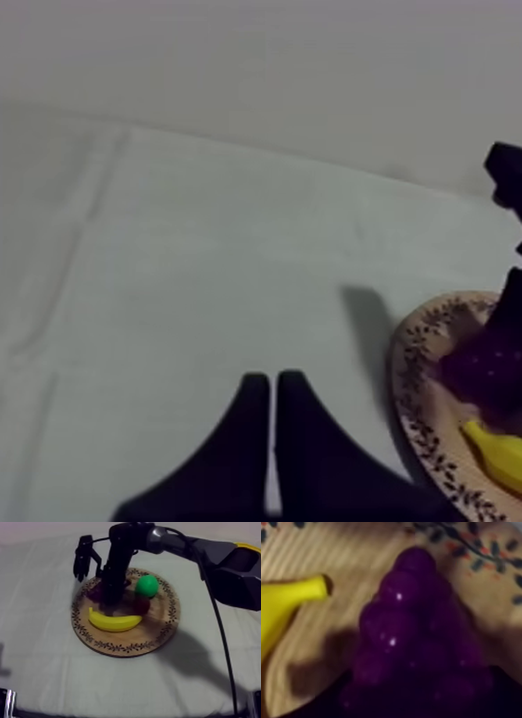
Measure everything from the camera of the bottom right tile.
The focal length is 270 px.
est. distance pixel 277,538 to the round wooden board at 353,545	4.3 cm
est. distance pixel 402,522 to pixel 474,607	5.5 cm
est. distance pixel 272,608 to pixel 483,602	10.3 cm
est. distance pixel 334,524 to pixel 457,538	6.1 cm
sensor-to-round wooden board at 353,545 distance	12.8 cm
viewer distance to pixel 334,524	12.6 cm
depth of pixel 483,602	12.8 cm
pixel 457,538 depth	12.3 cm
